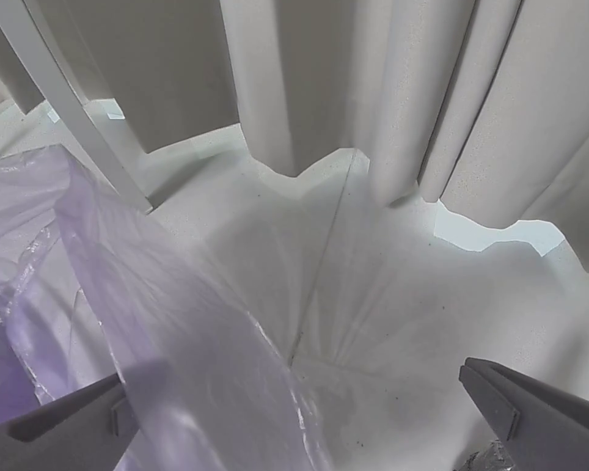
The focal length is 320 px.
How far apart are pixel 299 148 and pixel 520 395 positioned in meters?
0.340

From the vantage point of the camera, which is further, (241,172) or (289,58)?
(241,172)

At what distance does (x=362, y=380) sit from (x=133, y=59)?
1.467 ft

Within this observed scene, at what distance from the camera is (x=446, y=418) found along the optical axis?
0.286 metres

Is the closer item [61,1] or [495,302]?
[61,1]

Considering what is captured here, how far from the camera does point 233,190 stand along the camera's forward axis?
43.6 cm

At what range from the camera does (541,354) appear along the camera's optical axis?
0.990 ft

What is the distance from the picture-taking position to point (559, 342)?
304 mm

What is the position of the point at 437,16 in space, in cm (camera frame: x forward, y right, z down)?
(18.0, 10.0, -15.3)

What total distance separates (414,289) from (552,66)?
267mm

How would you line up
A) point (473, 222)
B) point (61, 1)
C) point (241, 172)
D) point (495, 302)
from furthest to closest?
point (241, 172) > point (473, 222) > point (495, 302) > point (61, 1)

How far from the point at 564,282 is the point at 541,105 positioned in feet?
0.880

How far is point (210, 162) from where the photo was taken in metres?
0.462

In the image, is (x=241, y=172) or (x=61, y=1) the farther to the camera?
(x=241, y=172)

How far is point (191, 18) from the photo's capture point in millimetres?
307

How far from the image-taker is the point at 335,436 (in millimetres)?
291

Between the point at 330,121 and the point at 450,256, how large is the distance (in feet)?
0.736

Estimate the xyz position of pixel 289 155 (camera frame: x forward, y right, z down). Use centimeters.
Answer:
(37.0, -0.6, -9.5)

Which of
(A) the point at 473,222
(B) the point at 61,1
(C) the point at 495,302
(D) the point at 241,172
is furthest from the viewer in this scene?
(D) the point at 241,172

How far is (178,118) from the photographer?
0.421 m

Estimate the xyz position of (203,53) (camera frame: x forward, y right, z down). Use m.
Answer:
(0.349, -0.115, -0.222)

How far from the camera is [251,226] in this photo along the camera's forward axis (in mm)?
408

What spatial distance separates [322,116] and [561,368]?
41.6 cm
